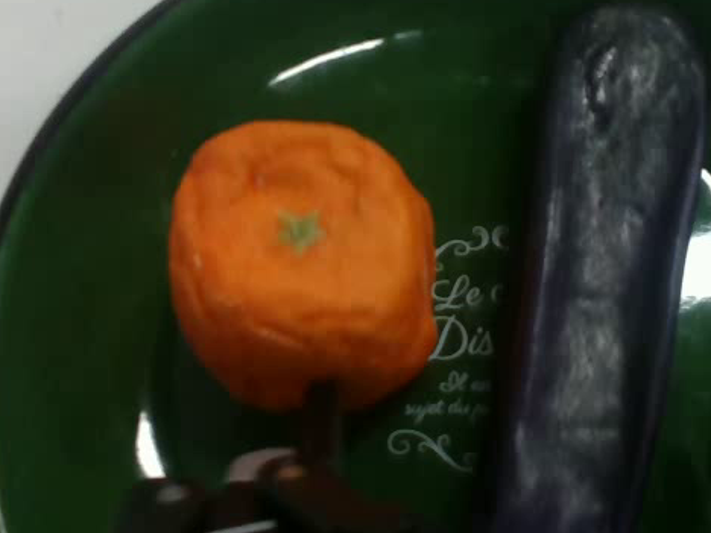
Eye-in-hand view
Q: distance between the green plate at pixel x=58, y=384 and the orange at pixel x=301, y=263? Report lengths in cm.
around 6.2 cm
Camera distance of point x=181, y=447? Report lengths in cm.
around 21.5 cm
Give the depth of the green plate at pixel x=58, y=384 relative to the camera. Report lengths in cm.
around 20.3 cm
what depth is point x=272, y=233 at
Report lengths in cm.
around 18.9 cm
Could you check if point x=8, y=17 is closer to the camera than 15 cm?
no
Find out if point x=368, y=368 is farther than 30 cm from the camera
no
